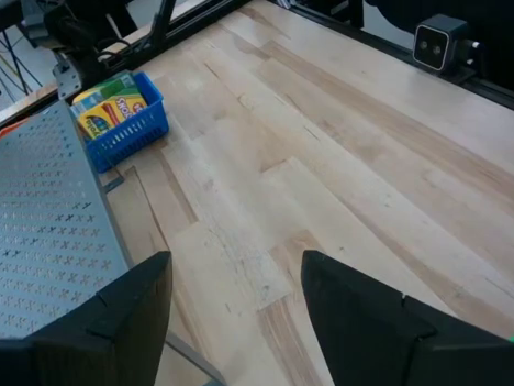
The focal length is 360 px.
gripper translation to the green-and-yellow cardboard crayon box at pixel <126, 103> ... left 12.5cm / up 1.3cm / forward 42.8cm
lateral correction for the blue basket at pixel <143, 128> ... left
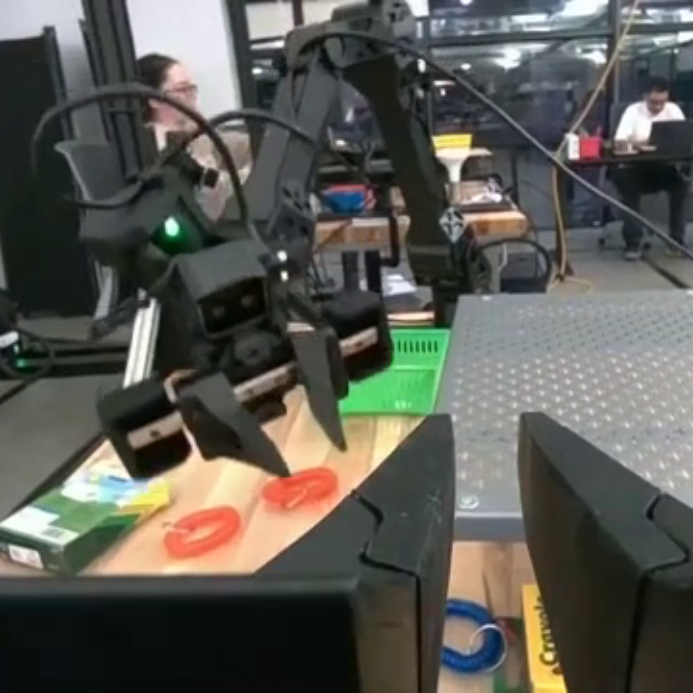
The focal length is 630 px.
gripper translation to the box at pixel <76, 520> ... left 27.1cm / down 21.9cm / forward 27.5cm
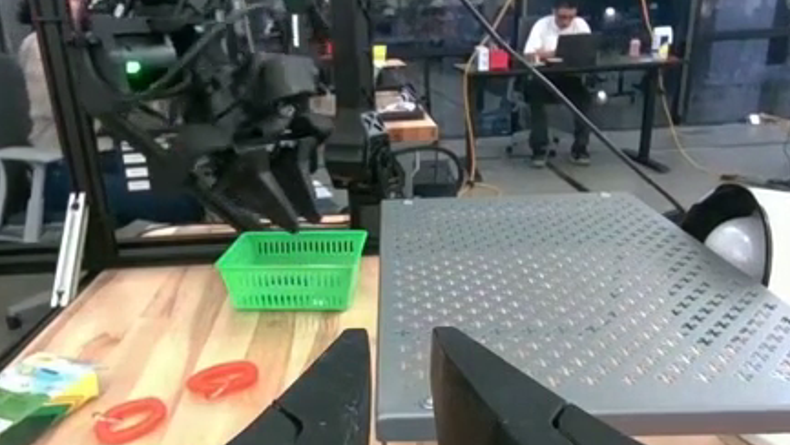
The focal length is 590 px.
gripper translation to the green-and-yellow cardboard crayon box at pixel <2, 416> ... left 27.3cm / down 20.5cm / forward 27.1cm
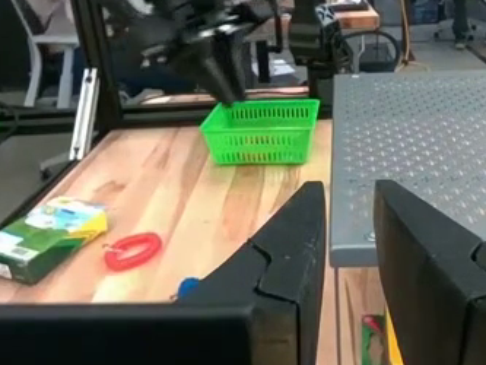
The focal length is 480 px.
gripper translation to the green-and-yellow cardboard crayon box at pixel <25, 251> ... left 27.4cm / down 20.1cm / forward 26.6cm
